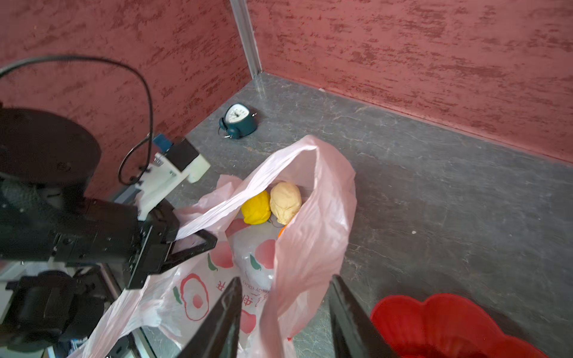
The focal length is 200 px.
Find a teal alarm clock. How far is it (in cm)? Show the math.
Position in the image: (237, 122)
Edges: (227, 137), (249, 109)
Size in the image = √((249 - 227)² + (137 - 109)²) = 36 px
Real size ≈ 9.9 cm
Distance from the camera = focal length × real size / size in the image = 200 × 9.9 / 36 = 55.0 cm
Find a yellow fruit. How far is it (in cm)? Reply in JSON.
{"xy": [255, 209], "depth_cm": 40.2}
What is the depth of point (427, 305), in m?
0.276
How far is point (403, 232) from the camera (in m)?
0.376
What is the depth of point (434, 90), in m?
0.477
